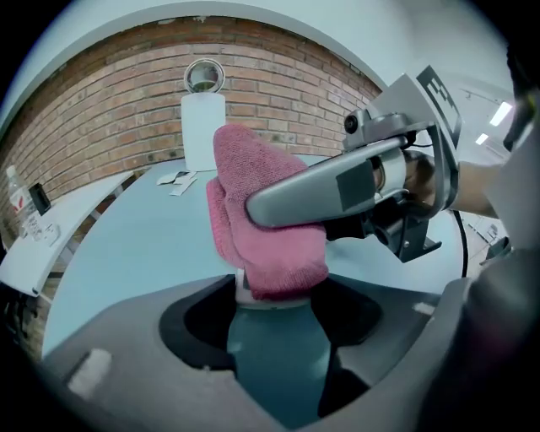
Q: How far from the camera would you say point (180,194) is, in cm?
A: About 21.8 cm.
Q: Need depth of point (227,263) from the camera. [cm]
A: About 11.5 cm.
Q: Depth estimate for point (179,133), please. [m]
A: About 0.429 m.
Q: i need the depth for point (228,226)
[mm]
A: About 107 mm.
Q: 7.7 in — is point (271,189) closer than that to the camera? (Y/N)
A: Y.
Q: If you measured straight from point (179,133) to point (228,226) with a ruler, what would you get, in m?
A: About 0.602 m.
